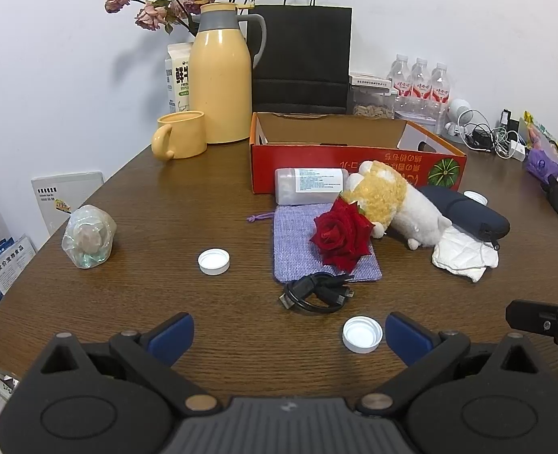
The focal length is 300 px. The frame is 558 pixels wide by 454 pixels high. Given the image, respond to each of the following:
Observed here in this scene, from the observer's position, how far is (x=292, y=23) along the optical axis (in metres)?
0.602

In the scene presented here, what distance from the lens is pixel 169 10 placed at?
1.824ft

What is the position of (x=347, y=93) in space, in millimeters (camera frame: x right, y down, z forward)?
(164, -330, 675)

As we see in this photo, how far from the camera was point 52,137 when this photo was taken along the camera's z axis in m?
0.865

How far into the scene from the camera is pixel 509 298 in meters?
0.235

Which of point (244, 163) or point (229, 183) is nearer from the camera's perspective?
point (229, 183)

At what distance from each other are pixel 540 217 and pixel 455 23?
2.062ft

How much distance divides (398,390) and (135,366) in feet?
0.230

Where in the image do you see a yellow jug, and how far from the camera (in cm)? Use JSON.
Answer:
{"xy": [220, 76], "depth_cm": 54.0}

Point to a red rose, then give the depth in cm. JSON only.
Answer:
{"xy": [342, 234], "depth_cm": 24.5}

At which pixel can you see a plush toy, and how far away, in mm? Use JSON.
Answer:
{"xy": [397, 205], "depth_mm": 278}

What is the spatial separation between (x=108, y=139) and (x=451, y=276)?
1.030m

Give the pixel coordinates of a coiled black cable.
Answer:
(316,292)

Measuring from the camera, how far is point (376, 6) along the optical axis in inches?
24.83

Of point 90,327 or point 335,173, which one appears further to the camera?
point 335,173

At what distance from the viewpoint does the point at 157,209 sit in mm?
379

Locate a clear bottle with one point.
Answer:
(310, 185)

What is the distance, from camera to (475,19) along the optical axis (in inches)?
23.38

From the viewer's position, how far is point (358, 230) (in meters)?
0.242

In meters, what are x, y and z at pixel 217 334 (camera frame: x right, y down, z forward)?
(-0.048, 0.082, 0.216)

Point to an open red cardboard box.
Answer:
(356,161)

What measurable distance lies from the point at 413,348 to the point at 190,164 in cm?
48.8

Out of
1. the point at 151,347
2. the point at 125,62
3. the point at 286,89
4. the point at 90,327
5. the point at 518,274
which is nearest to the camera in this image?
the point at 151,347
